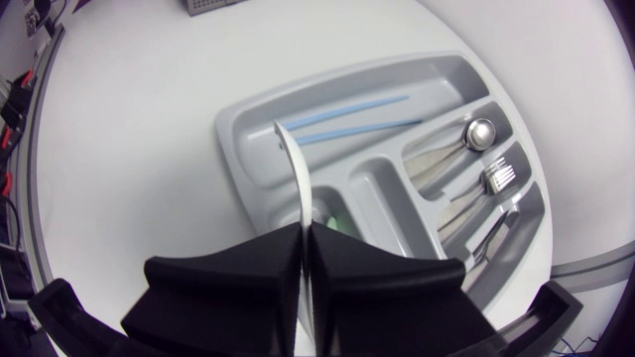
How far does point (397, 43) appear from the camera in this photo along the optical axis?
31.2 cm

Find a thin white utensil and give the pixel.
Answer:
[296, 164]

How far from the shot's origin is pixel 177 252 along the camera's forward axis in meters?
0.164

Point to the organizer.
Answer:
[239,149]

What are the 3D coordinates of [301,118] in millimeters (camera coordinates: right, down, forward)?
(-7, -49, 223)

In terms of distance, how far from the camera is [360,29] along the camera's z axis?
30.8 cm

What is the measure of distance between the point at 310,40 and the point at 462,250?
0.312 meters

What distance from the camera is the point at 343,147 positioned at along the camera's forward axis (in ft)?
0.729

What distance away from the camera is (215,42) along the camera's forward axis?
0.251 meters

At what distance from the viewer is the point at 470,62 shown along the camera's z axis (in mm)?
247

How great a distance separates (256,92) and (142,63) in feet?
0.603

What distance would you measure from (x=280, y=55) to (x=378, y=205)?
0.210 m

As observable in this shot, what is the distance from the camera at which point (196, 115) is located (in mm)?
210

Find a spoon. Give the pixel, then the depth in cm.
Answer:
(478,134), 24.5 cm

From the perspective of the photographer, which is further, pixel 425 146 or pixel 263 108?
pixel 425 146

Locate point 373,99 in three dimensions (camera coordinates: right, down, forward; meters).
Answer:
(0.076, -0.079, 0.249)

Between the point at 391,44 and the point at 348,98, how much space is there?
0.168 metres

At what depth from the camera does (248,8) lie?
0.290 meters

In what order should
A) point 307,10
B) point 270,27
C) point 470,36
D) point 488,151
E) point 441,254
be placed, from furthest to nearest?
1. point 470,36
2. point 307,10
3. point 270,27
4. point 488,151
5. point 441,254

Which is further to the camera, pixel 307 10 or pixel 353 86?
pixel 307 10
